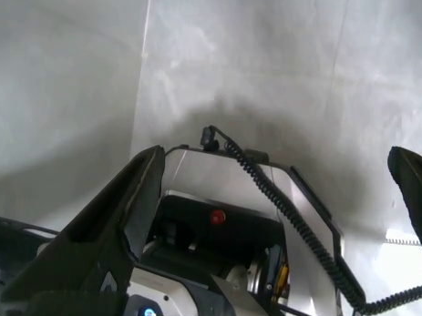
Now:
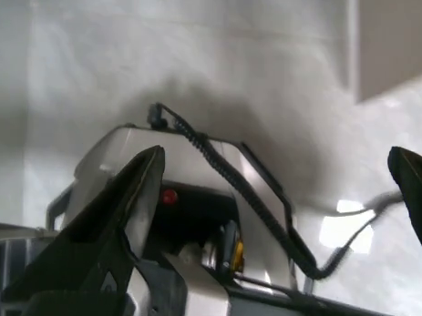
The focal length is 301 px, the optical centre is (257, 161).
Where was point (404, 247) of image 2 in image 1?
out of view
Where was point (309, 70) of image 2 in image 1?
out of view
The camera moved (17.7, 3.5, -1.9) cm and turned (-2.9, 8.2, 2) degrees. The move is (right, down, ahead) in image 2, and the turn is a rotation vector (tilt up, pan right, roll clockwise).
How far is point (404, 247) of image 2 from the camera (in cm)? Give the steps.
In image 1: out of view, so can't triangulate
Depth by eye ≈ 76.2 cm
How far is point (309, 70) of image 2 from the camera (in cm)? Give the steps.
In image 1: out of view, so can't triangulate
Depth by eye ≈ 74.6 cm
